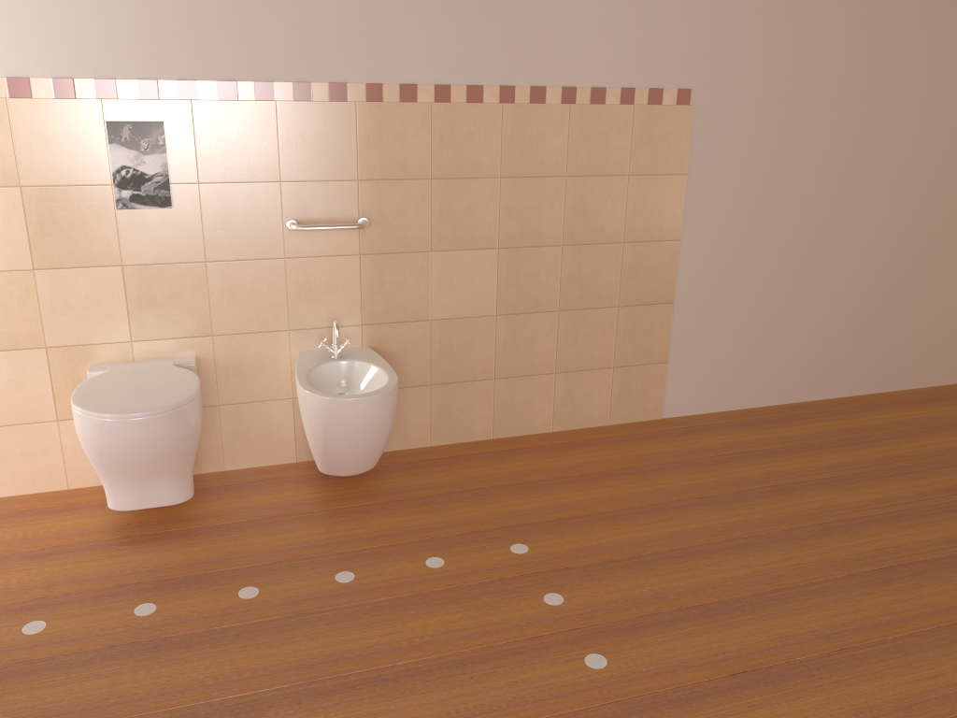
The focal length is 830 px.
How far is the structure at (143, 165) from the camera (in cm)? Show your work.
Endpoints: (134, 121), (143, 208)
Physical size ≈ 28.5 cm
Size in the image = √((143 − 134)² + (208 − 121)²) = 87 px
Distance from the camera = focal length × physical size ÷ size in the image = 830 × 28.5 ÷ 87 = 271.9 cm
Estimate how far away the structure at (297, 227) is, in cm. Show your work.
Endpoints: (285, 225), (369, 223)
Physical size ≈ 29.3 cm
Size in the image = √((369 − 285)² + (225 − 223)²) = 84 px
Distance from the camera = focal length × physical size ÷ size in the image = 830 × 29.3 ÷ 84 = 289.5 cm
